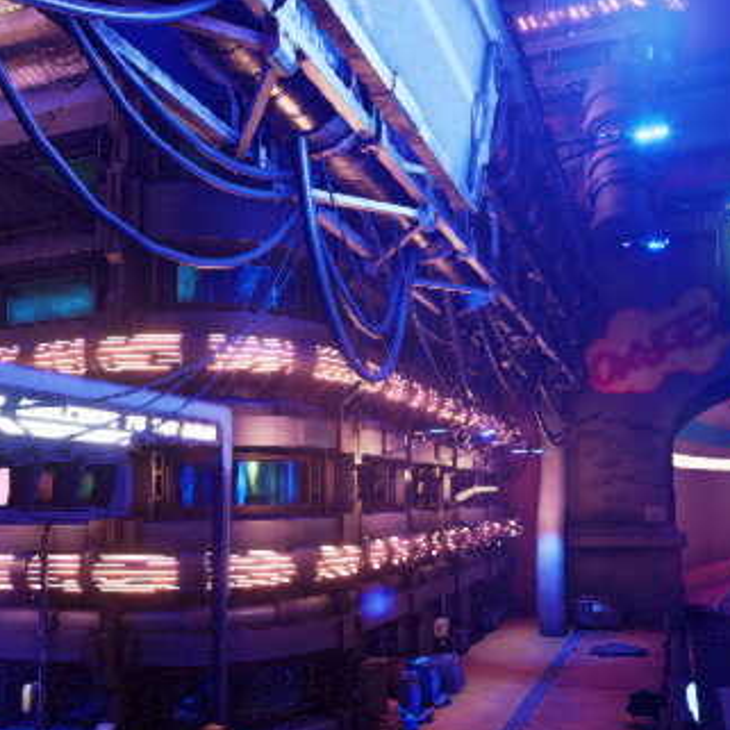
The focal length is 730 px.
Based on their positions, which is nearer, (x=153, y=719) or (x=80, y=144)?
(x=153, y=719)

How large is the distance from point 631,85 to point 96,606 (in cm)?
3001

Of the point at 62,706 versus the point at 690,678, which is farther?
the point at 690,678

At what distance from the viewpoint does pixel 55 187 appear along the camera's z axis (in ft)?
55.3

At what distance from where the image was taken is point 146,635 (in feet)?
51.4

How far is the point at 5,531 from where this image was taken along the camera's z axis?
57.8ft

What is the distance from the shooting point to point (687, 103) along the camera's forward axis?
35738 millimetres

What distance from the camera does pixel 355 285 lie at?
757 inches

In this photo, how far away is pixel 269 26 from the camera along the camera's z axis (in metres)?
8.19

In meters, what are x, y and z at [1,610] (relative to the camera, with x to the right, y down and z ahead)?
(-8.37, 5.80, 17.37)

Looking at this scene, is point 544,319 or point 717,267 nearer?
point 544,319

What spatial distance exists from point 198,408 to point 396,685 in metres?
9.90

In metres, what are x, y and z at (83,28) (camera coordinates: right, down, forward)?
(-2.78, -3.33, 7.99)

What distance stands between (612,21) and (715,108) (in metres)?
15.0

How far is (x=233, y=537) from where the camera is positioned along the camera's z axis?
52.4 feet

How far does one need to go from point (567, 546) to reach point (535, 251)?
1606 centimetres

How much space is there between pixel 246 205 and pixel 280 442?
5.49 meters

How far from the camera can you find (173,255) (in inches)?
355

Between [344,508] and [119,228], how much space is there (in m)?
11.2

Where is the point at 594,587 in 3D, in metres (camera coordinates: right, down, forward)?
(10.59, 10.28, 31.67)

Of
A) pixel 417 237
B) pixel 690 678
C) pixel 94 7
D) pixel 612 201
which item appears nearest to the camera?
pixel 94 7

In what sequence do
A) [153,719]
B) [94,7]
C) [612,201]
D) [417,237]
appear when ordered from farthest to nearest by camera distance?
[612,201], [153,719], [417,237], [94,7]

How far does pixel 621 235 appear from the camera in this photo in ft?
104
